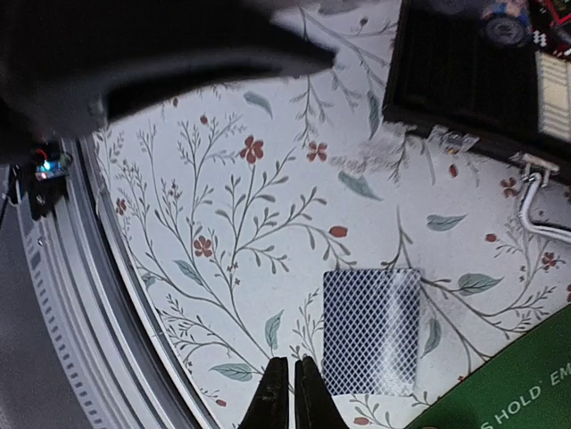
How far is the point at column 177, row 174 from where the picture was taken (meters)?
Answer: 0.224 meters
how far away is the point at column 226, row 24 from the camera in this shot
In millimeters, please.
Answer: 47 millimeters
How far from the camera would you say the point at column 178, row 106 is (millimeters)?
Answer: 232 millimeters
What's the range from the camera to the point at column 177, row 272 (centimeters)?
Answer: 21.6 centimeters
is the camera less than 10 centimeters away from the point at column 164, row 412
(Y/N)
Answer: N
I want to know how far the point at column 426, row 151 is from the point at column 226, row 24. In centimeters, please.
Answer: 16.6 centimeters
